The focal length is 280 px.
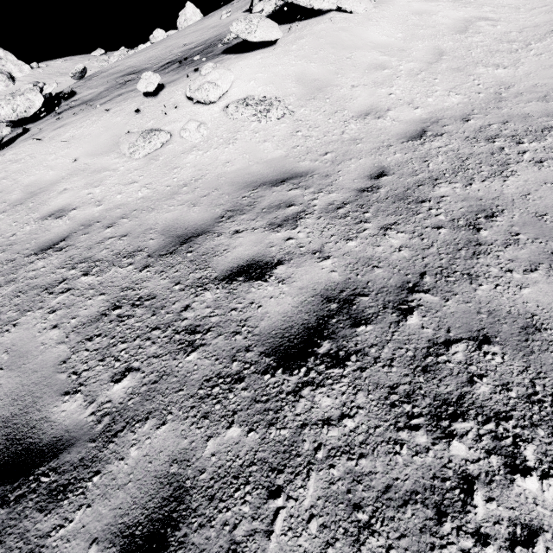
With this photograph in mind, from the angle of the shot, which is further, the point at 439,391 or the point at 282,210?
the point at 282,210

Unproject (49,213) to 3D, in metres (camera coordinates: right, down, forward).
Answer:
(-3.94, -1.09, 4.80)

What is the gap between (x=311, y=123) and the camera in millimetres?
5047

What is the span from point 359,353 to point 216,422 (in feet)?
3.56

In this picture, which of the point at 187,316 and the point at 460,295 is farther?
the point at 187,316

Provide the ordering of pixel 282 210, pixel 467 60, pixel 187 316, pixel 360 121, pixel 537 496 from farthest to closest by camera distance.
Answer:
1. pixel 467 60
2. pixel 360 121
3. pixel 282 210
4. pixel 187 316
5. pixel 537 496

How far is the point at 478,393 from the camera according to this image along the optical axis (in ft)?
5.42

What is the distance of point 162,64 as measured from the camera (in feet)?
30.7

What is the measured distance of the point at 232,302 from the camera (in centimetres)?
260

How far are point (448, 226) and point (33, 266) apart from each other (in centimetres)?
511

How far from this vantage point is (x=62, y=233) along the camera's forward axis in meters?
4.27

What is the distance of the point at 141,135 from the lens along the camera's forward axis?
543 centimetres

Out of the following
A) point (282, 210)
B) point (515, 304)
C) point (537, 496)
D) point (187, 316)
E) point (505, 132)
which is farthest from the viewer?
point (505, 132)

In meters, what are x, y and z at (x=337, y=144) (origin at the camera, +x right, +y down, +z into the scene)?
(1.03, -2.23, 4.68)

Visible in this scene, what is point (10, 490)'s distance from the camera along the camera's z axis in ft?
5.82

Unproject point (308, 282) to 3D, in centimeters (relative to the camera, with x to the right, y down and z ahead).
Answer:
(31, 5, 261)

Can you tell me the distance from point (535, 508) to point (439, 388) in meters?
0.61

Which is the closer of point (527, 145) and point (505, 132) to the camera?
point (527, 145)

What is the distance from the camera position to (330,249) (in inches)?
114

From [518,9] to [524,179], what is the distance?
23.8 ft

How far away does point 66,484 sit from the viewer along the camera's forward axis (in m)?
1.73

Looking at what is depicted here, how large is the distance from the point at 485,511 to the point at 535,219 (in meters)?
2.66

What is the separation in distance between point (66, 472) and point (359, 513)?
1819 mm
